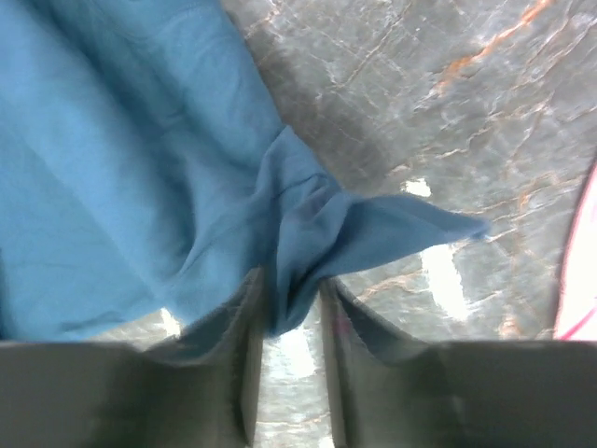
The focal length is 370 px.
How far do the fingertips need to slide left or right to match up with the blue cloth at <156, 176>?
91 millimeters to the left

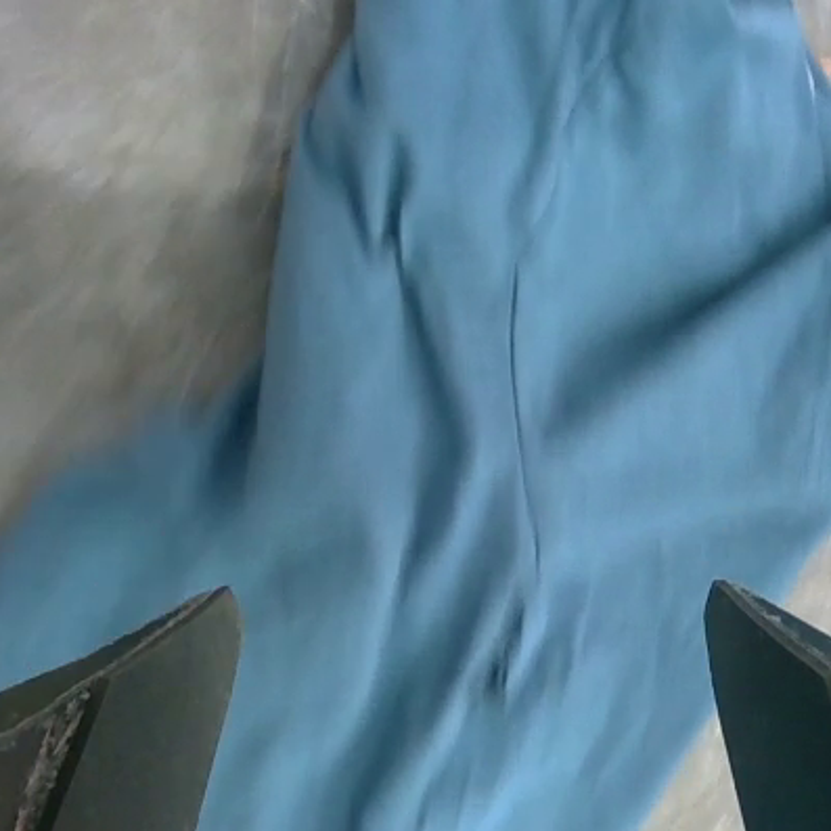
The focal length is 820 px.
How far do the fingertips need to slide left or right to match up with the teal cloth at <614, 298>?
45 millimeters to the right

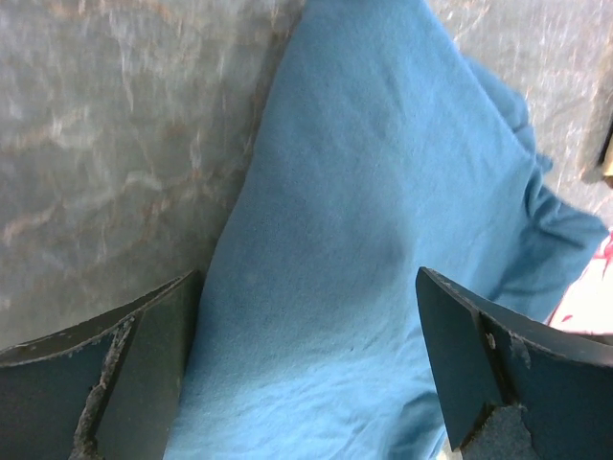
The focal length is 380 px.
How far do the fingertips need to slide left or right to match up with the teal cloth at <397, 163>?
38 millimeters to the right

